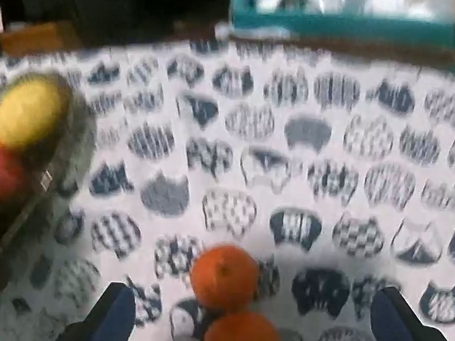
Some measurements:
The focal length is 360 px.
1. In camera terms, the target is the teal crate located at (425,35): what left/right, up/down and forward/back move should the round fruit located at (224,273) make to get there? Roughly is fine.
25 cm to the right; 27 cm up; 19 cm forward
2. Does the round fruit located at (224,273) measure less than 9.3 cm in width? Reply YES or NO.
YES
